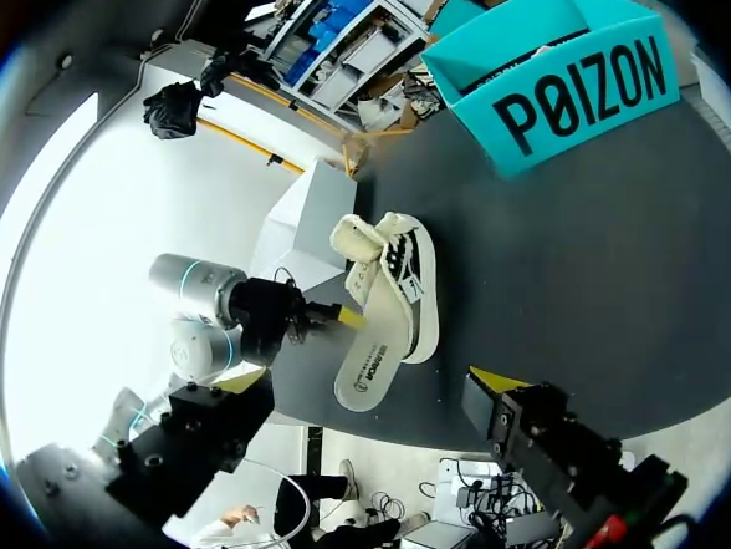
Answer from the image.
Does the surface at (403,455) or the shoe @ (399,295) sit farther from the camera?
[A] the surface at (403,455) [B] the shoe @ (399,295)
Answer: A
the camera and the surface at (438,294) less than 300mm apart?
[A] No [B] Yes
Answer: A
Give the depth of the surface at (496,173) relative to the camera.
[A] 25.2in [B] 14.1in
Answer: B
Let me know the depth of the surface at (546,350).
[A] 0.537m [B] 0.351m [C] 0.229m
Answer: C
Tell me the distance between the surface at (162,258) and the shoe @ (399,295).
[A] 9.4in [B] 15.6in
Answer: B
